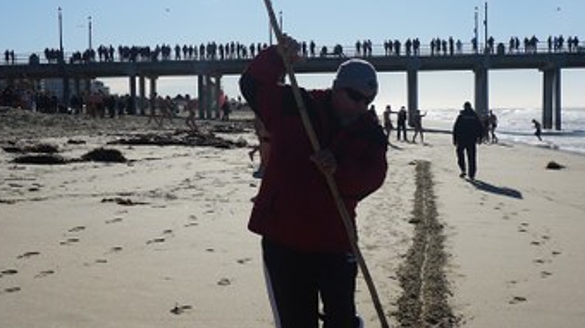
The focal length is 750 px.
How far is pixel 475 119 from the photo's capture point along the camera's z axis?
49.8 feet

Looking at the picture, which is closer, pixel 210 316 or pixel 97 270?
pixel 210 316

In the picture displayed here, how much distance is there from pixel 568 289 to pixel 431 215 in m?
3.66

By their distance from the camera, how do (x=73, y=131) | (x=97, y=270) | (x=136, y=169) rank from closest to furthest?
(x=97, y=270)
(x=136, y=169)
(x=73, y=131)

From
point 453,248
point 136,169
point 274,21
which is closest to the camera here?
point 274,21

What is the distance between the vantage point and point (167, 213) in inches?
323

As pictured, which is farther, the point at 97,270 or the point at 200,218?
the point at 200,218

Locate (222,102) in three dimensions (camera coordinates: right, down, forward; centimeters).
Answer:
(-438, -396, 4793)

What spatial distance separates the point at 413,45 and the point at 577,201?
132ft

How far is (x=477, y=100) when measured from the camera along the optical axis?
50.9 m

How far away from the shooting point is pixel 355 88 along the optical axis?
3131 mm

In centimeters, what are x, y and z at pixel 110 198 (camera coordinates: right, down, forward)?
(-217, 41, 920)

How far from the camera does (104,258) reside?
19.6 ft

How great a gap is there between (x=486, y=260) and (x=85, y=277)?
10.8 ft

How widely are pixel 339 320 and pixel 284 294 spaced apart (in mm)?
260

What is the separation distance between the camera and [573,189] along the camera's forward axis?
1304 centimetres

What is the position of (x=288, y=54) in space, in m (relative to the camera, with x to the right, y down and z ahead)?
(-0.02, -0.49, 3.34)

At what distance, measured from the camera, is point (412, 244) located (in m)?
6.96

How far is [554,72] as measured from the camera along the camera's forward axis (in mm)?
51830

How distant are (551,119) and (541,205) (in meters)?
46.4

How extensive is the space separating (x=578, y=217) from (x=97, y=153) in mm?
8875

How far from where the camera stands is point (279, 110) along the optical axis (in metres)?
3.21

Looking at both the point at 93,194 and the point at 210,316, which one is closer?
the point at 210,316
